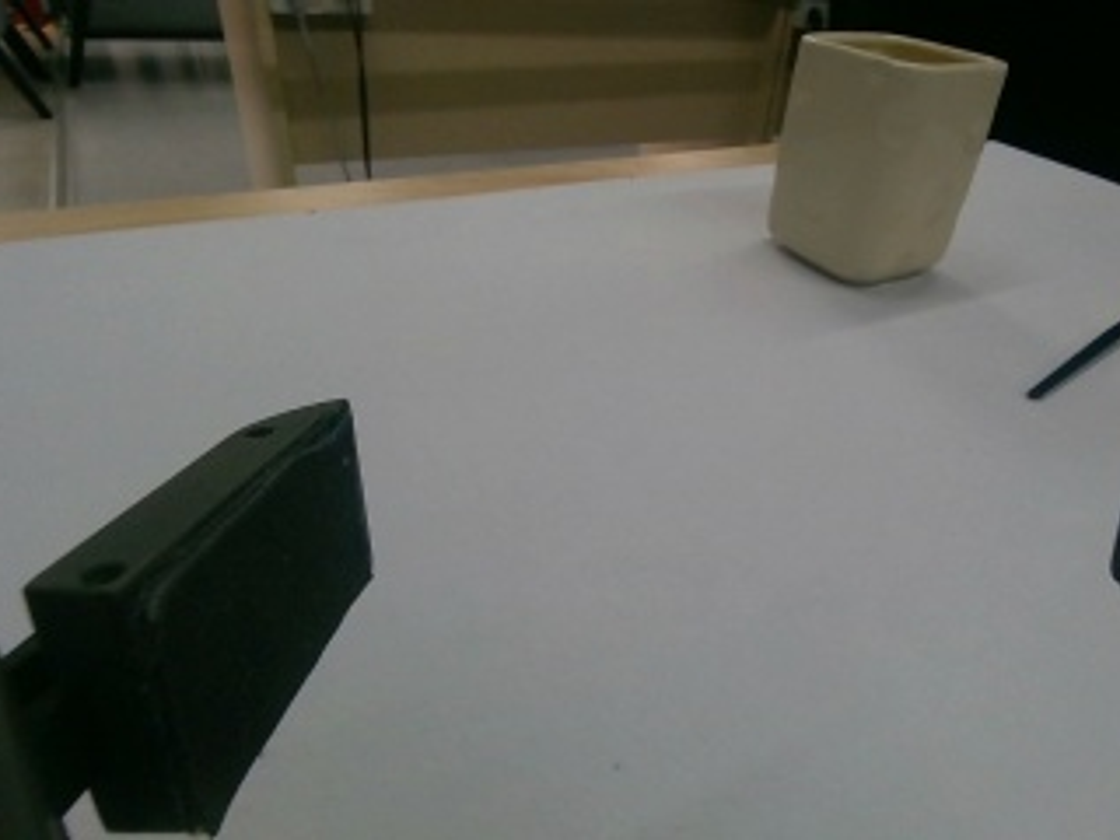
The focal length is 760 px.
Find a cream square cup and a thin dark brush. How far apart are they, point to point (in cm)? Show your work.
Cream square cup: pixel (883, 155), depth ≈ 35.4 cm
Thin dark brush: pixel (1097, 348), depth ≈ 35.9 cm
Offset across the image ≈ 13.7 cm
Depth offset = 35.9 - 35.4 = 0.5 cm
Total distance = sqrt(offset across the image^2 + depth offset^2) = sqrt(13.7^2 + 0.5^2) = 13.7 cm
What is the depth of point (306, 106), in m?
1.430
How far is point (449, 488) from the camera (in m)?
0.242
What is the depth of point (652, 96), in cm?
179.6
